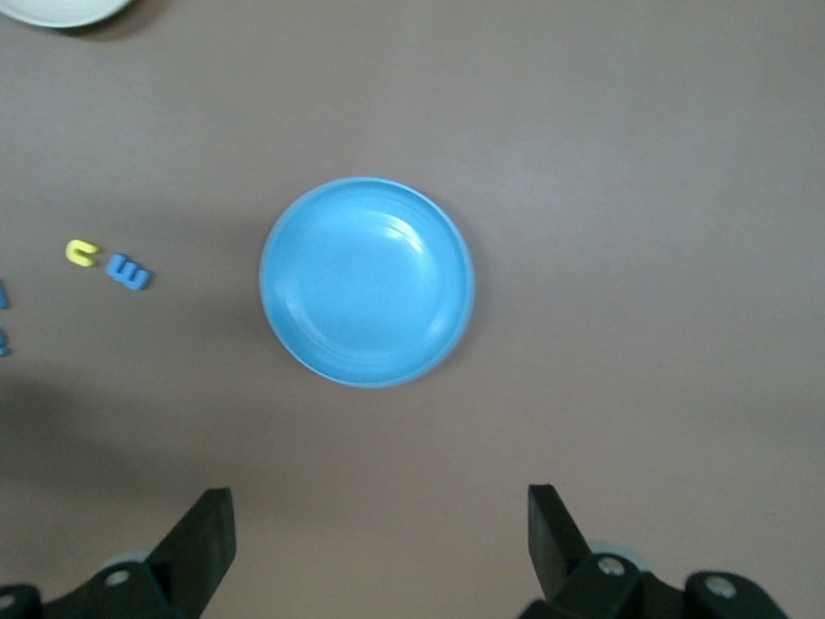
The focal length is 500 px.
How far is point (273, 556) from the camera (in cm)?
55.5
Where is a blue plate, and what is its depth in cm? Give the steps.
Location: (368, 286)
Edges: (261, 282), (473, 282)
Span in the image = 473 − 261 = 212 px
Real span ≈ 19.9 cm
Distance from the camera = focal length × real span / span in the image = 500 × 19.9 / 212 = 46.9 cm
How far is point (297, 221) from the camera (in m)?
0.463
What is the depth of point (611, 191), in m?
0.467
